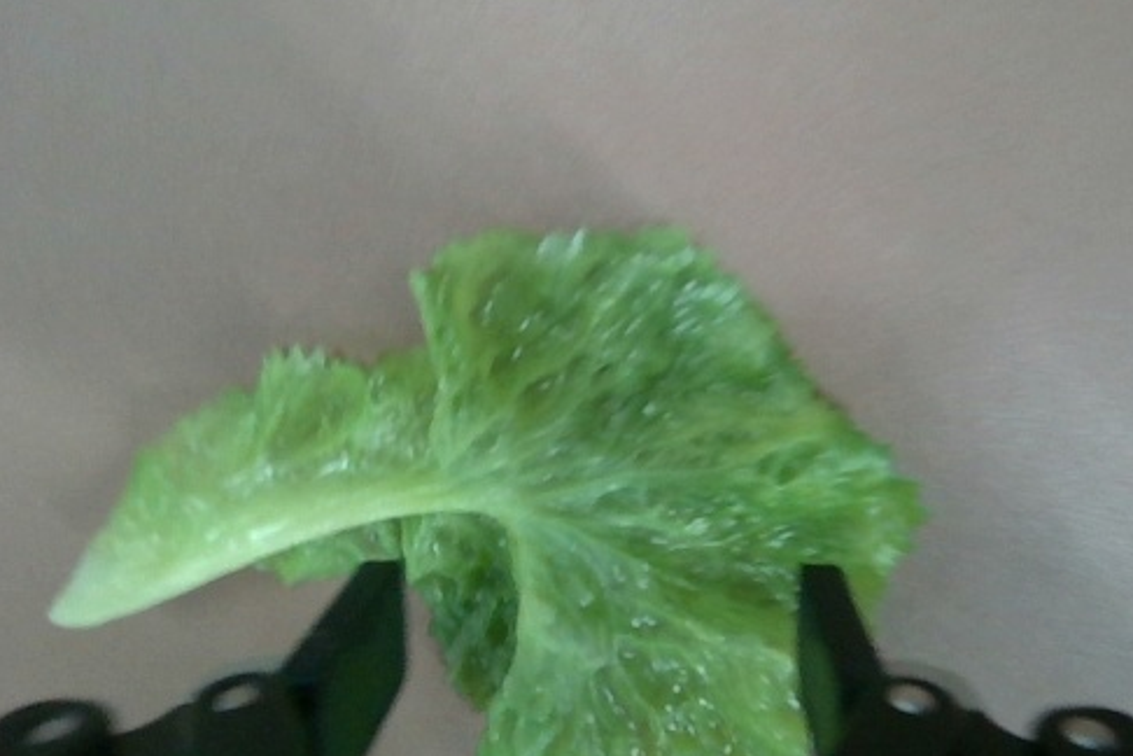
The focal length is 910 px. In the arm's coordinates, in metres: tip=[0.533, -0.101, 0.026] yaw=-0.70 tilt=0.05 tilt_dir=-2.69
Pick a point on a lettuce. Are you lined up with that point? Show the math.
Lettuce: at (604, 470)
Spot straight below the gripper: (606, 590)
Gap right in the picture ≈ 0.000 m
Gap up in the picture ≈ 0.023 m
Picture right, in the arm's axes = (cos(yaw), sin(yaw)) = (cos(-0.70), sin(-0.70)) = (0.765, -0.644)
Picture up, in the arm's axes = (-sin(yaw), cos(yaw)) = (0.644, 0.765)
Move = gap right · picture right + gap up · picture up = 0.000 · (0.765, -0.644) + 0.023 · (0.644, 0.765) = (0.015, 0.018) m
Target = tip + move = (0.533, -0.101) + (0.015, 0.018) = (0.548, -0.083) m
Length of the move = √(0.015² + 0.018²) = 0.023 m
Lined up (within 0.02 m)? 0.023 ≥ 0.02, so no
